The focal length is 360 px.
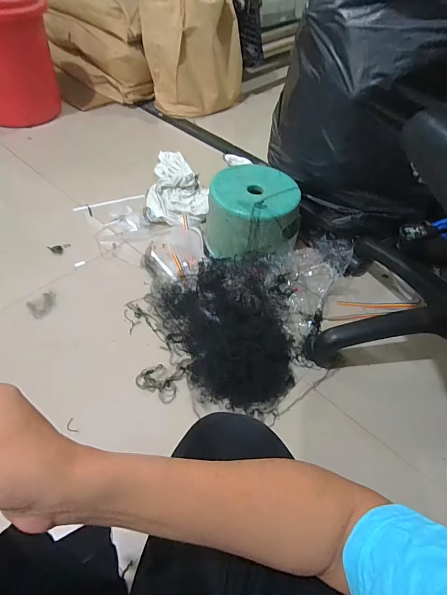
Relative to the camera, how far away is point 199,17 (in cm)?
131.1

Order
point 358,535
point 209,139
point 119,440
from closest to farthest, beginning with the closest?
point 358,535
point 119,440
point 209,139

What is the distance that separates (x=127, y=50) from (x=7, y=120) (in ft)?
1.71

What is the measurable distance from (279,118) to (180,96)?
61.3 centimetres

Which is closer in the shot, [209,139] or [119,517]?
[119,517]

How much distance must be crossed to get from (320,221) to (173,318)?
50.1 cm

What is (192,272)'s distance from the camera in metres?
0.93

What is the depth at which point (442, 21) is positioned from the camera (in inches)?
28.20

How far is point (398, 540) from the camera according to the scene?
0.872 feet

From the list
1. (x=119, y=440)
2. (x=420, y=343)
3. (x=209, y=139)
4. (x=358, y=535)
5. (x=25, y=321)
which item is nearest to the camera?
(x=358, y=535)

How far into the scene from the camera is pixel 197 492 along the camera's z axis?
0.932ft

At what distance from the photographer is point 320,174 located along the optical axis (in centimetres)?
95.6

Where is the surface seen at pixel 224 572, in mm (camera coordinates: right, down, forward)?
(2, 267, 345)

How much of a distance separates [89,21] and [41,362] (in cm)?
139.9

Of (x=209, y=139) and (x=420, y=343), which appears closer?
(x=420, y=343)

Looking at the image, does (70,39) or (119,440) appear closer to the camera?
(119,440)

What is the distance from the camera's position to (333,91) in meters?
0.83

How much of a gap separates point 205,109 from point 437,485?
58.91 inches

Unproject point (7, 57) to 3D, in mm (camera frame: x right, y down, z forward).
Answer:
(-701, -781, 1230)

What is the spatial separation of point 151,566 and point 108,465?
23.5 cm

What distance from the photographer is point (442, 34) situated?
724mm

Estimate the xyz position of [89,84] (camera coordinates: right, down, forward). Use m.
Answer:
(-0.554, -0.883, 1.554)

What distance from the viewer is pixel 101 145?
1.48 metres
